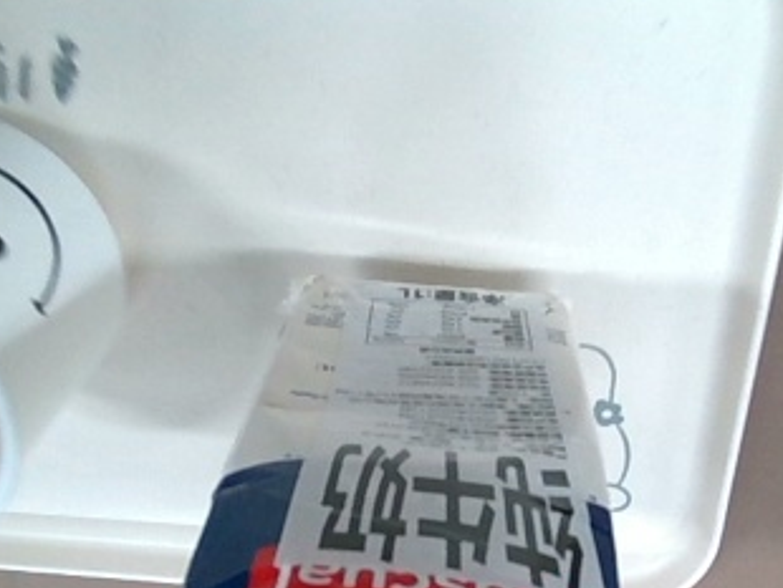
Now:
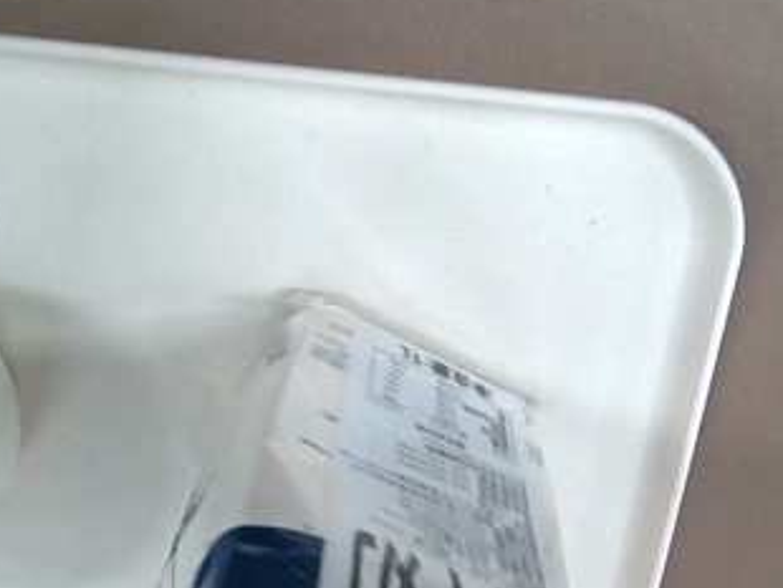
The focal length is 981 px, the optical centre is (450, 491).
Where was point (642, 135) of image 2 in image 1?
out of view
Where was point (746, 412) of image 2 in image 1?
out of view
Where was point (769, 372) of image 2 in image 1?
out of view
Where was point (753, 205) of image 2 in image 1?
out of view
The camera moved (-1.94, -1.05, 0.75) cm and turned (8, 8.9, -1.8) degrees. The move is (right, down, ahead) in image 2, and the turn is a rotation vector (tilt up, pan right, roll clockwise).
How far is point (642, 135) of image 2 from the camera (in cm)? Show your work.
Same point in image 1: out of view, so can't triangulate
Estimated depth: about 23.9 cm
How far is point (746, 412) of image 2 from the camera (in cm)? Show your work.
Same point in image 1: out of view, so can't triangulate
Estimated depth: about 27.9 cm
